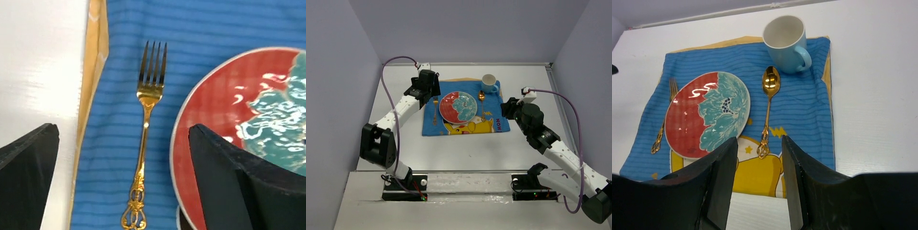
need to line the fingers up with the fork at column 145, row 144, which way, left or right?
Right

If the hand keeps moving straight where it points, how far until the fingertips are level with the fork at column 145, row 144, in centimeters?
6.6 centimeters

